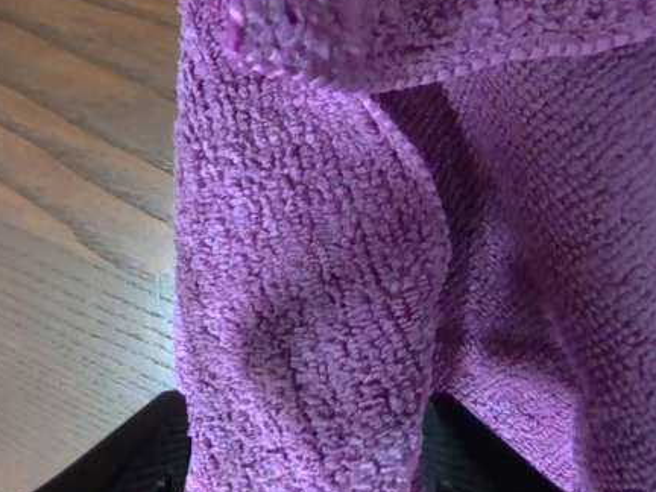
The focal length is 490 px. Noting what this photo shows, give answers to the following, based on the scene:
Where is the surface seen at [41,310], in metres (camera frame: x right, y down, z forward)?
(-0.095, 0.021, 0.157)

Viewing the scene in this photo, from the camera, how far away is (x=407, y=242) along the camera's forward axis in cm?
9.7

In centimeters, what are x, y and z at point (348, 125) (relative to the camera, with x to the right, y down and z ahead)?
(0.4, -2.3, 9.6)

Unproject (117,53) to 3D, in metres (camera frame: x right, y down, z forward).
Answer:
(-0.054, -0.049, 0.124)

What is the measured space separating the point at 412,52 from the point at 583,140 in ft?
0.118

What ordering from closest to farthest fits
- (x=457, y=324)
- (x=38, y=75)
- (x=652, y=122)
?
(x=652, y=122) < (x=457, y=324) < (x=38, y=75)

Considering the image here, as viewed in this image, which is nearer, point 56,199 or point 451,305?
point 451,305

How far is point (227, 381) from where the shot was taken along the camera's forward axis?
11.0 cm

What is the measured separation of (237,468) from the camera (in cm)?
11.4

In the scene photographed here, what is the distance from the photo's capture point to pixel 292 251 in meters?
0.100

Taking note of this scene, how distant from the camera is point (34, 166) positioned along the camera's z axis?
14.2 centimetres

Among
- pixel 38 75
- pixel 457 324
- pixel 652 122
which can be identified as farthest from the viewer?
pixel 38 75

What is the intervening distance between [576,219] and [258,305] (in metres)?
0.064

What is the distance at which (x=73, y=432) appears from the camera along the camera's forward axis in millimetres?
168

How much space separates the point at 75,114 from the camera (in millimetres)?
132

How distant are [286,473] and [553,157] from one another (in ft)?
0.289

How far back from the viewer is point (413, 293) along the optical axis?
0.326 ft

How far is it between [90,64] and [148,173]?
3.2 cm

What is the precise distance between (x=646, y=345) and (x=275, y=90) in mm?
85

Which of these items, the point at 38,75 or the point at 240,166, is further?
the point at 38,75

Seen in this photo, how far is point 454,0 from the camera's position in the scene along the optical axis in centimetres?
7.9

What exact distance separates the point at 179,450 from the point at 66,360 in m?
0.085

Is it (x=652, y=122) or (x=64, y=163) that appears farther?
(x=64, y=163)
